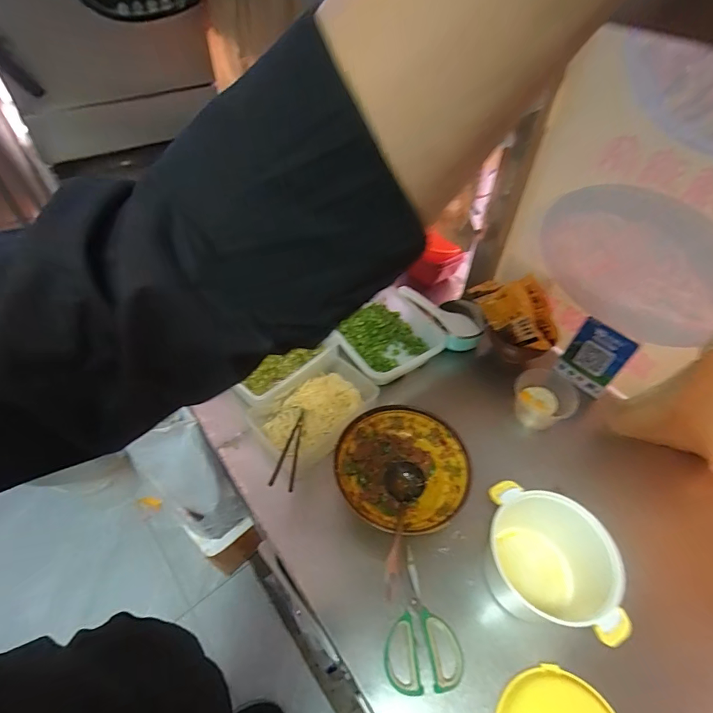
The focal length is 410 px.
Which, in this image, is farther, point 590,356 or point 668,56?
point 590,356

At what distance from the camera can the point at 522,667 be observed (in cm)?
58.2

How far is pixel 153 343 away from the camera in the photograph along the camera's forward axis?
0.512 ft

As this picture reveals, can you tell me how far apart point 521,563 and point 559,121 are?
29.99 inches

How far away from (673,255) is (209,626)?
1.495 m

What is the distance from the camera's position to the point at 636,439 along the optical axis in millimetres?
830

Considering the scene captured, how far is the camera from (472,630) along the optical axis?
2.000 feet

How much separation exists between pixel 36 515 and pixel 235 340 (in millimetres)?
1575

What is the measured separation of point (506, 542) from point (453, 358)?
45.4 cm

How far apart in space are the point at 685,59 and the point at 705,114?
3.24 inches

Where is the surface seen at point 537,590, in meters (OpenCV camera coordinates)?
(0.279, 0.361, 0.637)

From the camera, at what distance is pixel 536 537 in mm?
676

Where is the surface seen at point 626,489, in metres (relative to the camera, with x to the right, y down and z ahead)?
(0.548, 0.270, 0.839)

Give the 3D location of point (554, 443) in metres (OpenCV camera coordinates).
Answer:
(0.427, 0.188, 0.889)

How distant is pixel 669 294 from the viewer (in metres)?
0.733

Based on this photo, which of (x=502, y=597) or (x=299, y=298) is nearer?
(x=299, y=298)

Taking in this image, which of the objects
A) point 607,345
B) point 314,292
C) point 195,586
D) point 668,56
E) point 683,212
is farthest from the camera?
point 195,586

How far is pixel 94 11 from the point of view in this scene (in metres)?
1.331

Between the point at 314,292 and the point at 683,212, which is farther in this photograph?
the point at 683,212

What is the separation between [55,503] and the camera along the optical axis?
1317 mm

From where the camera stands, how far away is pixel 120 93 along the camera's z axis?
136.4 cm

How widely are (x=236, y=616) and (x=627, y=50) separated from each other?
5.218ft

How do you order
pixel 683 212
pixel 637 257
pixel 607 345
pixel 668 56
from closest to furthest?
pixel 668 56 < pixel 683 212 < pixel 637 257 < pixel 607 345
